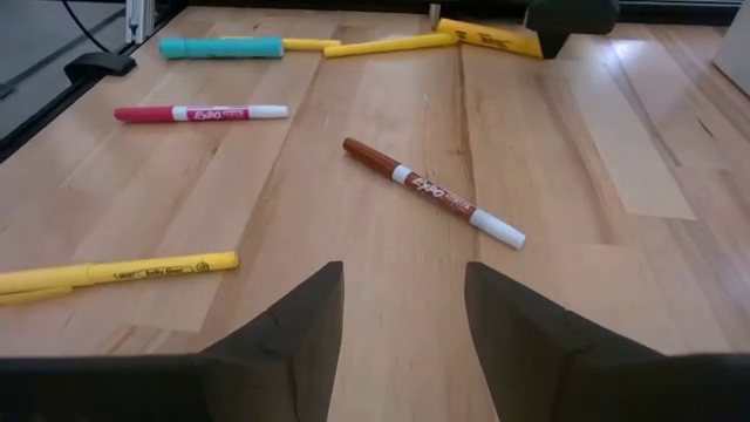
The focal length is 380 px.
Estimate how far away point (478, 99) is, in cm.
32.0
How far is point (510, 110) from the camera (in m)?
0.31
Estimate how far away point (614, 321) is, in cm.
18.5
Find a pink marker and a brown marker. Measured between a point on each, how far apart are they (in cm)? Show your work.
Pink marker: at (172, 113), depth ≈ 29.4 cm
Brown marker: at (379, 162), depth ≈ 25.4 cm
Offset across the image ≈ 16.5 cm
Depth offset = 29.4 − 25.4 = 4.0 cm
Distance = √(offset across the image² + depth offset²) = √(16.5² + 4.0²) = 17.0 cm
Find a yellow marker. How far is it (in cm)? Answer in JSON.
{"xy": [506, 40], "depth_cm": 37.4}
